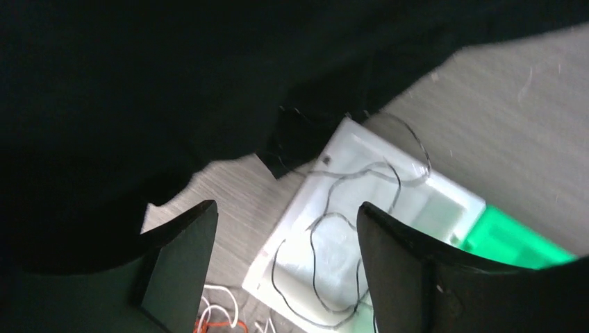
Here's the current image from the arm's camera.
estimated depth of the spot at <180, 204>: 0.324 m.
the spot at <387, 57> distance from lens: 0.277 m.
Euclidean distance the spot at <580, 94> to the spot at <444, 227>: 0.200 m.
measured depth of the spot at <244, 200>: 0.317 m.
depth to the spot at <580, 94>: 0.277 m.
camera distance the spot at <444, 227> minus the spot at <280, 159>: -0.065 m.
